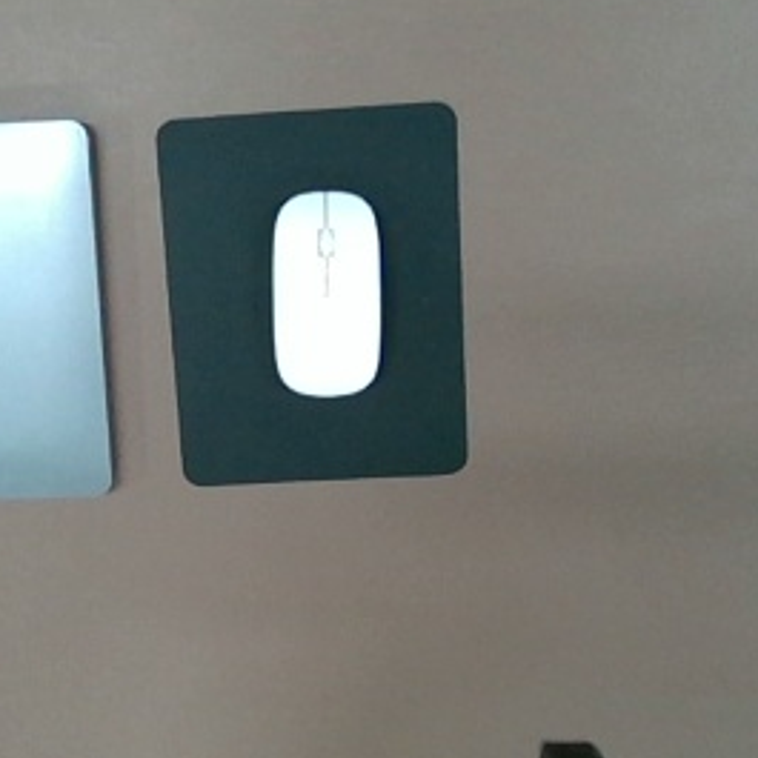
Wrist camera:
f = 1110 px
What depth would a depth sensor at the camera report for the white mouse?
610 millimeters from the camera.
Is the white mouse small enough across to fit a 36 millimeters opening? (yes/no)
No
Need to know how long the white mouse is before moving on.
Around 113 millimeters long.
